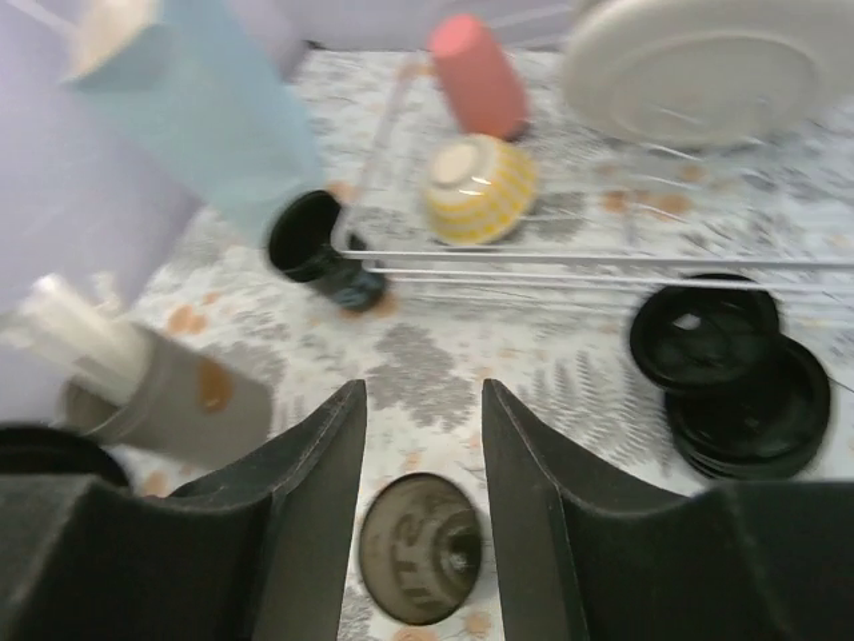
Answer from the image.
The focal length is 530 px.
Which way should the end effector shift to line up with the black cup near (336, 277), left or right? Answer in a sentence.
The black cup near (336, 277) lies to the gripper's left.
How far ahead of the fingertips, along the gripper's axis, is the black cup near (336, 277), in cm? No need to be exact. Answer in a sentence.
Measured along the approach axis, the fingertips are short of the black cup near (336, 277) by 26 centimetres.
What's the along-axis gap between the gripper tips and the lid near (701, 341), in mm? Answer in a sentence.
Depth-wise, along the approach, the lid near (701, 341) lies in front of the fingers by 127 millimetres.
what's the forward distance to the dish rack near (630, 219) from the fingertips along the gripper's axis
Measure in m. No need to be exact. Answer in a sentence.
To be level with the dish rack near (630, 219), the gripper must still advance 0.29 metres.
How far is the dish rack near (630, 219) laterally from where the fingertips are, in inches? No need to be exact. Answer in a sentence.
To line the gripper up with the dish rack near (630, 219), it needs to move 7 inches right.
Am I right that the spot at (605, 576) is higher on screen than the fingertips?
No.
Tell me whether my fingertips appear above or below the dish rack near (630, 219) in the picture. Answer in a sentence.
In the picture, the fingertips are below the dish rack near (630, 219).
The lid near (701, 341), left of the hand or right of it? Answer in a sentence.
From the hand's current position, the lid near (701, 341) is to the right.
